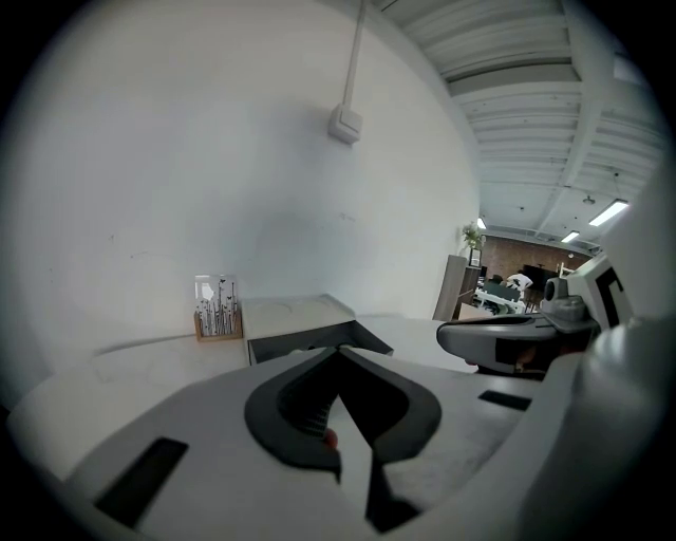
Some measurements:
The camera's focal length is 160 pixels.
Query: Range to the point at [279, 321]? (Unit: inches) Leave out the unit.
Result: 11.7
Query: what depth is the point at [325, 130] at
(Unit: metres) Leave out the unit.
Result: 0.352
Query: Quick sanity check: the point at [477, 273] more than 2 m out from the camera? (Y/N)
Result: N
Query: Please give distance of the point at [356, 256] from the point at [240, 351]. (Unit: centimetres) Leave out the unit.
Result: 40.9
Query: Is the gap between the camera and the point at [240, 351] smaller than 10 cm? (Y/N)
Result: N
